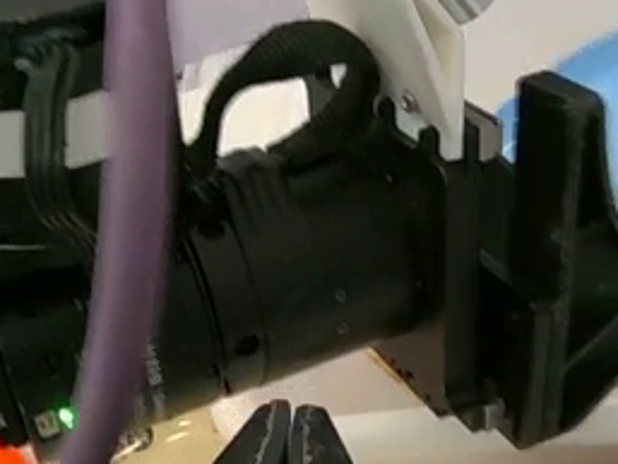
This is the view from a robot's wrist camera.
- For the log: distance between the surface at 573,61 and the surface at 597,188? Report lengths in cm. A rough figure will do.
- 23 cm.
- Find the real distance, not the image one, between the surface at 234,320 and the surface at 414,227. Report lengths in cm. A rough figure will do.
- 5 cm.
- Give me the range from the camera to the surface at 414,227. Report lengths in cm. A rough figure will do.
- 24 cm.
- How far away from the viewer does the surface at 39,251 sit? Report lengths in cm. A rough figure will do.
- 19 cm.
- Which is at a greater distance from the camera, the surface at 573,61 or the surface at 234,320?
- The surface at 573,61.
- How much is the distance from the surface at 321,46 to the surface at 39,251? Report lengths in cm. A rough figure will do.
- 8 cm.
